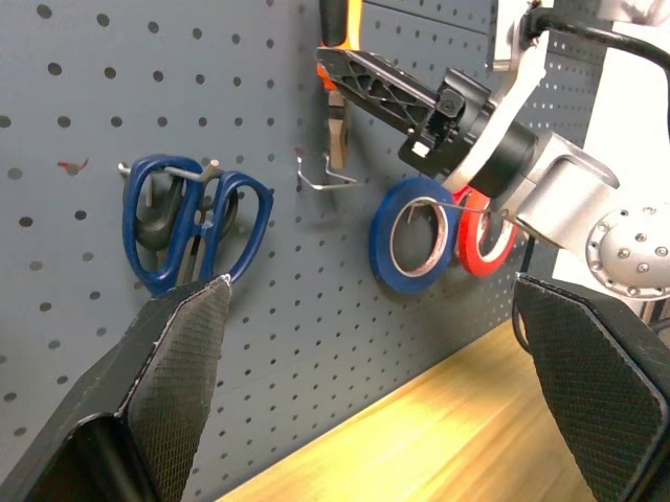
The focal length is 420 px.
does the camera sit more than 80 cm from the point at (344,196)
nope

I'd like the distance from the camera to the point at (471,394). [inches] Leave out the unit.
18.8

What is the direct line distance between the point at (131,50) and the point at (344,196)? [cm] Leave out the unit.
18.1

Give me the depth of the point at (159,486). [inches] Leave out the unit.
2.6

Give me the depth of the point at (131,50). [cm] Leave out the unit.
21.6

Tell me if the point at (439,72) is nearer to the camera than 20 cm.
nope

